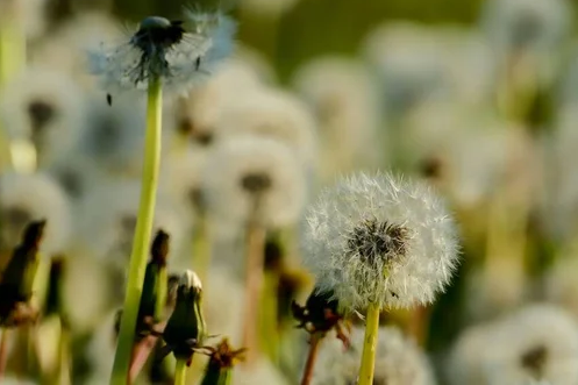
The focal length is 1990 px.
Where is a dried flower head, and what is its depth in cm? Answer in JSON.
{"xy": [380, 242], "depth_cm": 53.7}
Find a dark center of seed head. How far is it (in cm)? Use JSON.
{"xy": [378, 241], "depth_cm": 53.7}
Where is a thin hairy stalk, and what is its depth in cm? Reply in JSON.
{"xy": [252, 289], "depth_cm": 71.6}
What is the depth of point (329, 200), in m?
0.551
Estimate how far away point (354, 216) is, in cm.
54.4
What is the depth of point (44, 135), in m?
0.843
